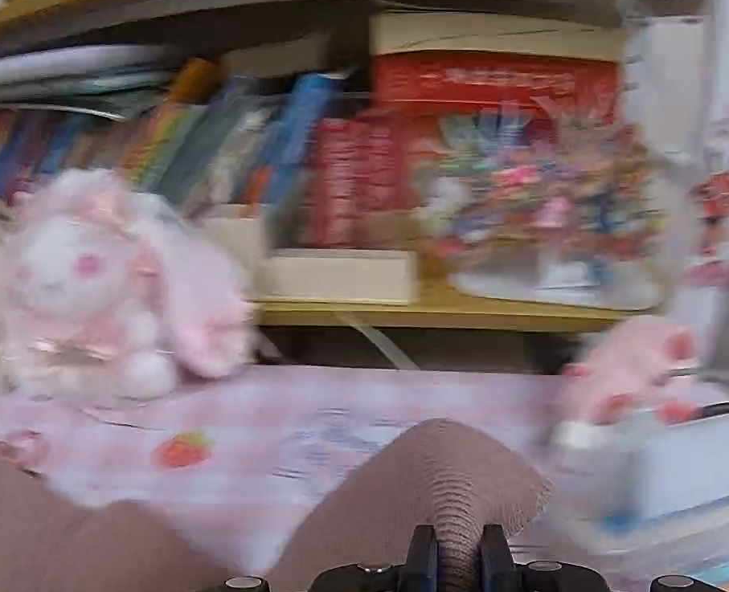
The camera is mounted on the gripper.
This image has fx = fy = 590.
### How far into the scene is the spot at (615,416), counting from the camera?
35.2 centimeters

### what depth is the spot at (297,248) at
52.0 centimeters

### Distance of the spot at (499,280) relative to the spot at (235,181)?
24.5 centimeters

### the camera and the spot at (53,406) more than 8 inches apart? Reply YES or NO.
YES

